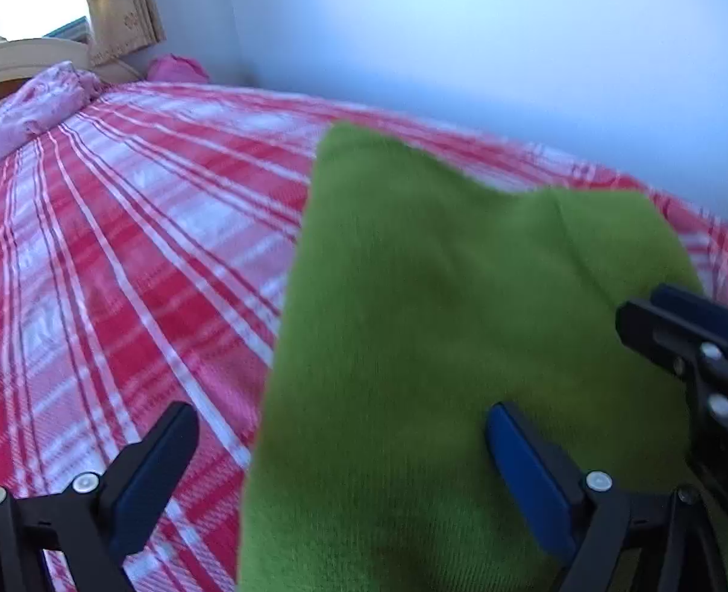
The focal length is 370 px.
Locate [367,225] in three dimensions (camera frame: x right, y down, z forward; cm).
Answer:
(0.1, -2.7, 14.2)

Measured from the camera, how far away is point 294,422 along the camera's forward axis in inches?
4.14

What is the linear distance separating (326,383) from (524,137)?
4.230 ft

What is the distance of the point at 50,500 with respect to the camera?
0.158ft

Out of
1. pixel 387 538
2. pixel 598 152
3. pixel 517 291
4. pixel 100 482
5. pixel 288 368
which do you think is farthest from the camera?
pixel 598 152

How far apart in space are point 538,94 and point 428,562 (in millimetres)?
1279

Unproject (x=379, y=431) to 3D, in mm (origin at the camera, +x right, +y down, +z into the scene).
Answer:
(5, 39, 102)

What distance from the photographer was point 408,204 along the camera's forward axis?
15.7 centimetres

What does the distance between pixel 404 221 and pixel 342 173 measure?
0.05 metres

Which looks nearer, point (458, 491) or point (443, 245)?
point (458, 491)

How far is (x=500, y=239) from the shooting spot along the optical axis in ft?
0.56

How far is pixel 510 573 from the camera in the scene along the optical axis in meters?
0.08

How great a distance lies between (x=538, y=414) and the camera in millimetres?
114

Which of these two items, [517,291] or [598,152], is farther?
[598,152]

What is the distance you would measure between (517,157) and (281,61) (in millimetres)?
1668

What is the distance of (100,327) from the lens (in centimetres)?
19.6

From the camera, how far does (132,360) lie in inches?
6.94

